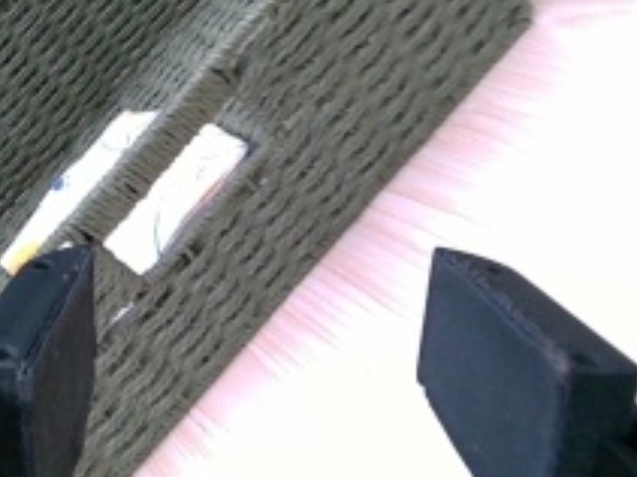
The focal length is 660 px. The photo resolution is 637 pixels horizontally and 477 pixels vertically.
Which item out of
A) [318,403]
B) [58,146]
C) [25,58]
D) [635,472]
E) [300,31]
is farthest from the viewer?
[58,146]

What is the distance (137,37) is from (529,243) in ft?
1.108

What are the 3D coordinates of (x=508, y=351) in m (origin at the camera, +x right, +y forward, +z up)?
(0.022, 0.082, -0.013)

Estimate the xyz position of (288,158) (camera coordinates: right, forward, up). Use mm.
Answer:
(-14, 291, 35)

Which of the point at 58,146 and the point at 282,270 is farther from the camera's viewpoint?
the point at 58,146

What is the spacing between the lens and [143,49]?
497mm

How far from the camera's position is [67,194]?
424mm

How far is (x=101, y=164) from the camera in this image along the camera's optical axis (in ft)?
1.393

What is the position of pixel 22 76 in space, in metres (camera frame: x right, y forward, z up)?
(-0.210, 0.441, 0.116)

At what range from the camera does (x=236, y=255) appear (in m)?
0.295

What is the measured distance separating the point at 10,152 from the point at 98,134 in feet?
0.219

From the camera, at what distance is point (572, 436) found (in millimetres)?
74

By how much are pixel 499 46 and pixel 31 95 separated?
312mm

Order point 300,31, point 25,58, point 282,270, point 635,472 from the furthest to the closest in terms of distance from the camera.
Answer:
point 25,58
point 282,270
point 300,31
point 635,472

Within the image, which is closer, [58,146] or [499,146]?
[499,146]

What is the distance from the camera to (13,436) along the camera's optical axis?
6.3 cm

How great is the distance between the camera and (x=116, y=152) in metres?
0.423

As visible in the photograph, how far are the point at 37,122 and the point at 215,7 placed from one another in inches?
6.42

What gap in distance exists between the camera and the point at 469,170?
32.5cm

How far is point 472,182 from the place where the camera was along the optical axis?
1.052 feet

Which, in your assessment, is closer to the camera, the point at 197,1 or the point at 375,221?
the point at 375,221

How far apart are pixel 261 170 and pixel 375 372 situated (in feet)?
0.326

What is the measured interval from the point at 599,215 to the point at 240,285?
0.493 feet
